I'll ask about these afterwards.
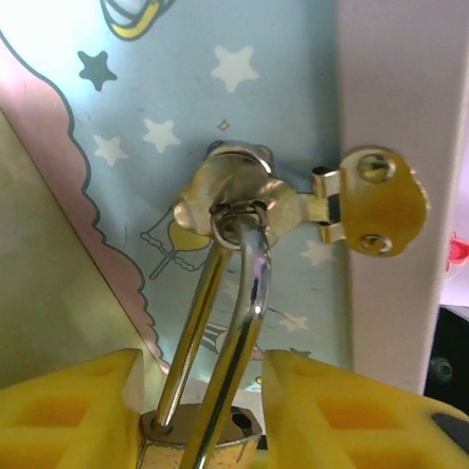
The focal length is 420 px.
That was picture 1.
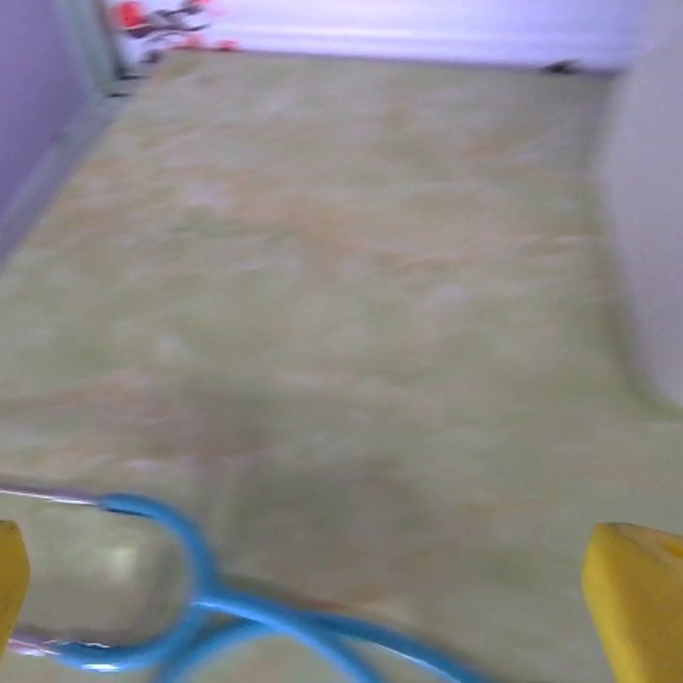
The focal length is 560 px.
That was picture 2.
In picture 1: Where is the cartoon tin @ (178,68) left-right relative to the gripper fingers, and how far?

left 0.004 metres

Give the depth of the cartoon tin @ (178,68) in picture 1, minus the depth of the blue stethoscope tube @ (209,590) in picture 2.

-0.160 metres

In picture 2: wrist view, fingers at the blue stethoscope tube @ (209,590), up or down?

down

